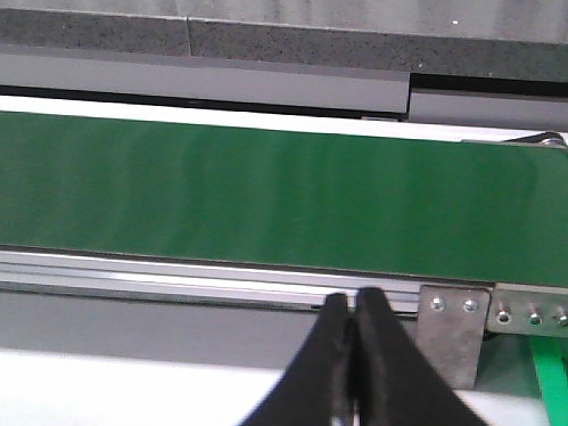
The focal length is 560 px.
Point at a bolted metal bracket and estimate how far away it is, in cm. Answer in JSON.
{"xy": [453, 312], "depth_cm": 27.5}
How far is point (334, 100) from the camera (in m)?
0.588
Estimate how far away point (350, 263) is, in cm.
27.8
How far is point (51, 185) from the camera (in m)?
0.326
